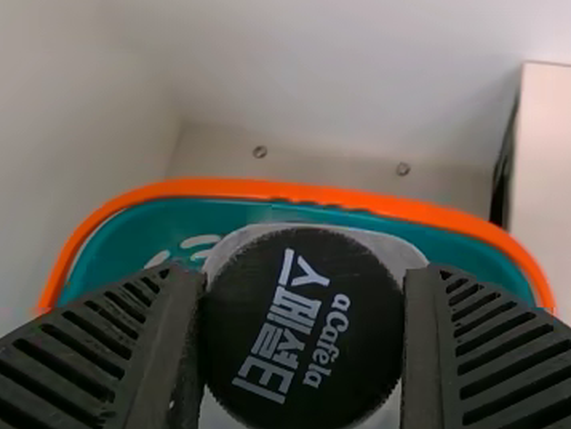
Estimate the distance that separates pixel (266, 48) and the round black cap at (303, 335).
41.2 cm.
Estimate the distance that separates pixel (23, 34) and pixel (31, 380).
38.2 cm.
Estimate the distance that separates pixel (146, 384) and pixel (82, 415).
0.9 cm.
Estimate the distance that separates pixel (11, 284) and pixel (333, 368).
38.8 cm.
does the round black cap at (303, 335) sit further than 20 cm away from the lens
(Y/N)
N.
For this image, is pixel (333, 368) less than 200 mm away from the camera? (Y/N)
Y.
